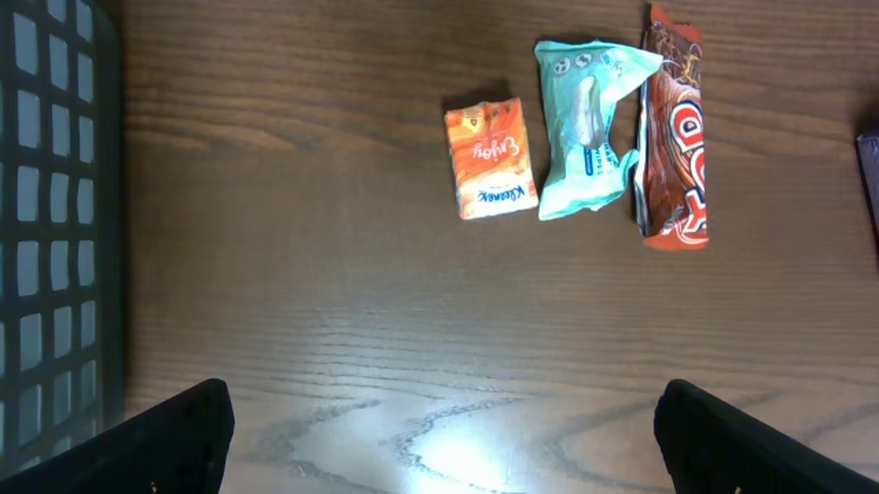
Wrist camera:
| left-right and up-down from the gripper's centerline to the teal wrapper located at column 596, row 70 | 9.8 cm to the right, 4.9 cm up. |
| side offset from the fingertips to the small orange packet | 2.7 cm to the right. |
| the small orange packet ahead of fingertips along the tool axis | 23.0 cm. |
| the teal wrapper distance from lens | 28.4 cm. |
